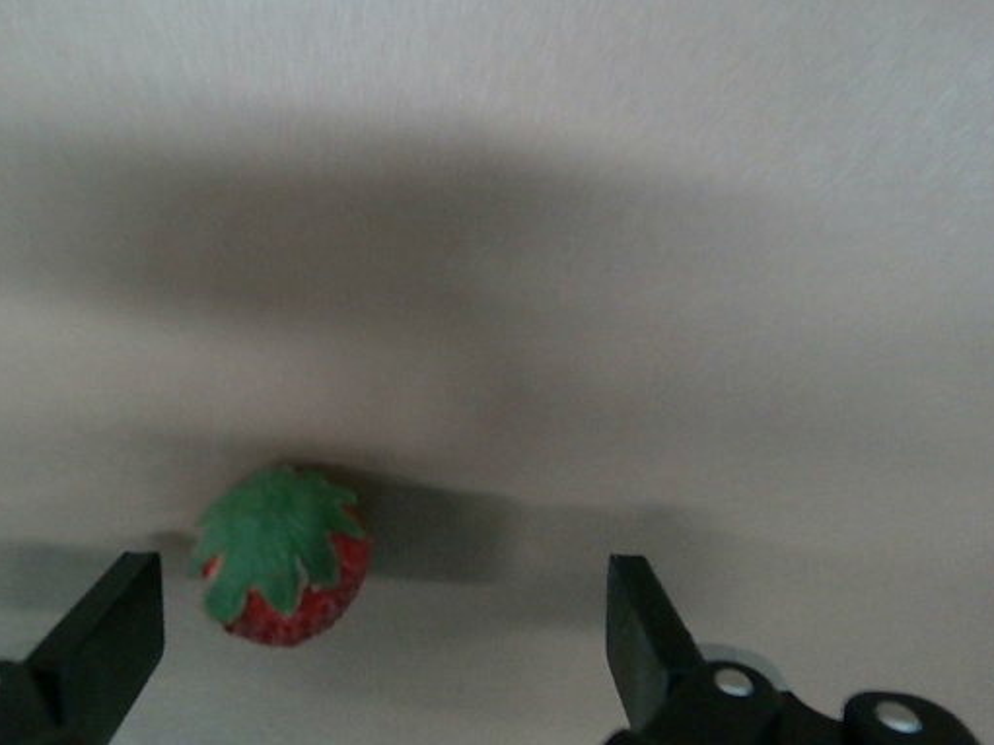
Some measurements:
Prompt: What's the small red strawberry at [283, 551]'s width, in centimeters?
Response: 2.8 centimeters.

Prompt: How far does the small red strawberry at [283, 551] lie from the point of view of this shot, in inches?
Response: 5.1 inches.

